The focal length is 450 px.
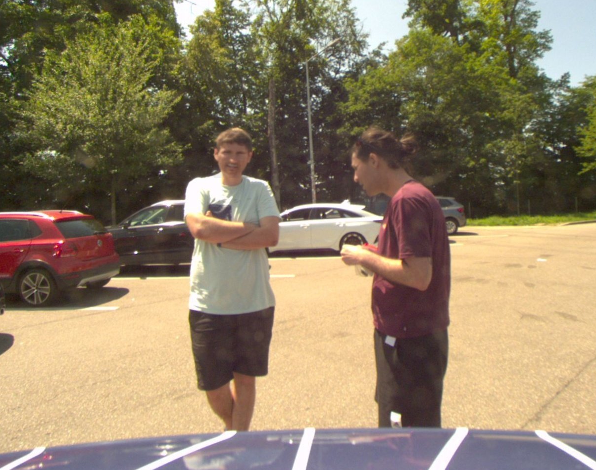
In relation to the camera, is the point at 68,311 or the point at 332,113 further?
the point at 332,113

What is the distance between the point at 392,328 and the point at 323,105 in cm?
2865

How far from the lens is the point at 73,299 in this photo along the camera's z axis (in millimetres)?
8245

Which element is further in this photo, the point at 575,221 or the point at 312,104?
the point at 312,104

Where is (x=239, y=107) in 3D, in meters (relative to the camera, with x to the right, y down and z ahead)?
(-3.68, -8.34, 28.89)

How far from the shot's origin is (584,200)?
33.5 meters

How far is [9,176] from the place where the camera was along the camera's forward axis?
20541mm

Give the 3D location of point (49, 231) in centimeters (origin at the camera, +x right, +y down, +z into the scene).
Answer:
(-385, -8, 718)

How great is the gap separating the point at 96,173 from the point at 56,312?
34.4 ft

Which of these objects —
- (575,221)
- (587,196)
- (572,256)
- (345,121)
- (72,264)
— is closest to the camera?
(72,264)

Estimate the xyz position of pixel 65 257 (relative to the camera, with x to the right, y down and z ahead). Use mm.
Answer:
(-3594, 335, 7159)

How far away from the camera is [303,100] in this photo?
28.1 metres

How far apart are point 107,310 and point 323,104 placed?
964 inches

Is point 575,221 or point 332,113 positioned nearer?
point 575,221

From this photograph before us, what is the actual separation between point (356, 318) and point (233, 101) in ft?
87.6

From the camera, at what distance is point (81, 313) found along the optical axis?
727cm

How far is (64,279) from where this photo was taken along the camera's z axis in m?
7.03

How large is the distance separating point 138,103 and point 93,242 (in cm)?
1310

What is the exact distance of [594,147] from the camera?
26189 millimetres

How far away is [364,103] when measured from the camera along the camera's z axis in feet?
86.5

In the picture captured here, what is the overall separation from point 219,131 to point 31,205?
981 centimetres

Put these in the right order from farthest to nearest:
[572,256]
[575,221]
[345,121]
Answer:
[345,121], [575,221], [572,256]

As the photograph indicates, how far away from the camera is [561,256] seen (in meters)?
11.4
